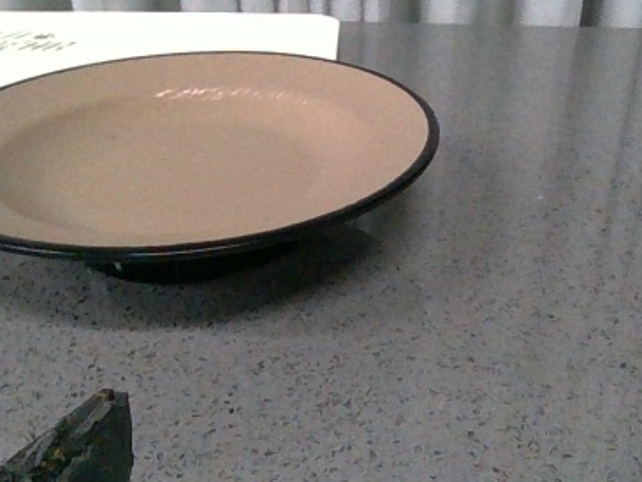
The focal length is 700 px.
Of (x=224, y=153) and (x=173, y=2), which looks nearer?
(x=224, y=153)

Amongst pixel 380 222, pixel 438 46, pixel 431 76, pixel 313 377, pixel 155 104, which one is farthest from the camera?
pixel 438 46

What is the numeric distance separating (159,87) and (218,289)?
0.508ft

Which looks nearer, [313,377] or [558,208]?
[313,377]

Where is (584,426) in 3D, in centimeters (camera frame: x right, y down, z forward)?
(8.2, 5.8, 21.3)

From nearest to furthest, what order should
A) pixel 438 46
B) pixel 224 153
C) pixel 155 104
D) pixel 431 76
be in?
pixel 224 153
pixel 155 104
pixel 431 76
pixel 438 46

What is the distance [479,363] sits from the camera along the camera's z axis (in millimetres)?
241

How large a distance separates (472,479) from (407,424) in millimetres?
27

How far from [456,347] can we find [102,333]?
0.424 feet

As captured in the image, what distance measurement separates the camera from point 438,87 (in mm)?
516

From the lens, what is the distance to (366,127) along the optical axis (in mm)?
335

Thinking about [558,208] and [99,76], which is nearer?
[558,208]

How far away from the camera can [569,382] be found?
0.759 feet

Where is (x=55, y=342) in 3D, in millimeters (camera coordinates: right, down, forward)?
(-96, 37, 255)

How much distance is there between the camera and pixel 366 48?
60.8 centimetres

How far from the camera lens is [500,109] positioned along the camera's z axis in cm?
47.2

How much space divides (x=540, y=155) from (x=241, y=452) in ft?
0.888

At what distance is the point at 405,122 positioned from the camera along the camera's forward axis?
31.8cm

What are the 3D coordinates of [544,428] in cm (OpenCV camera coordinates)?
(6.9, 5.8, 21.4)

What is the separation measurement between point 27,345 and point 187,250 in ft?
0.251

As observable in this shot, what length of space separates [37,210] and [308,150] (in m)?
0.129

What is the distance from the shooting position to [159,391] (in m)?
0.231

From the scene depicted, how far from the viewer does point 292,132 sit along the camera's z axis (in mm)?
364
